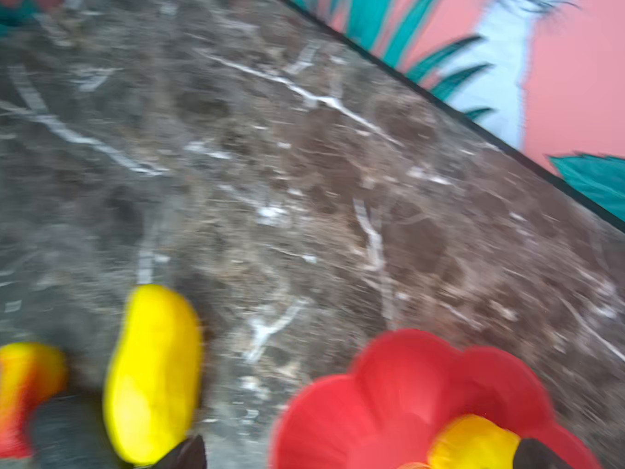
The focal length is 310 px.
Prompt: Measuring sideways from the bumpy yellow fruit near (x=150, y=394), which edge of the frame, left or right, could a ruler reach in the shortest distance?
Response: left

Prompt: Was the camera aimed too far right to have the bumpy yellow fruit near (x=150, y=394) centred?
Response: yes

